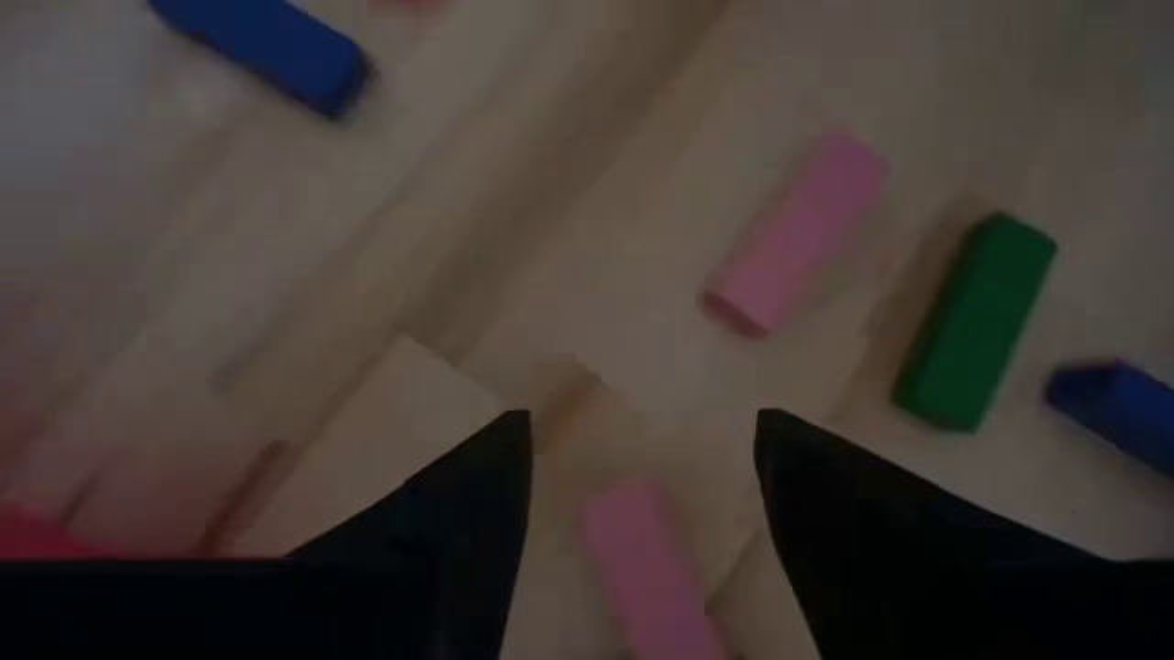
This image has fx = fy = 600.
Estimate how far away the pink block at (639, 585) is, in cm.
20.0
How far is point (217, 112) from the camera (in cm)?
20.9
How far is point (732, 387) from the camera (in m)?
0.208
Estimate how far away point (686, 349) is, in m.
0.209
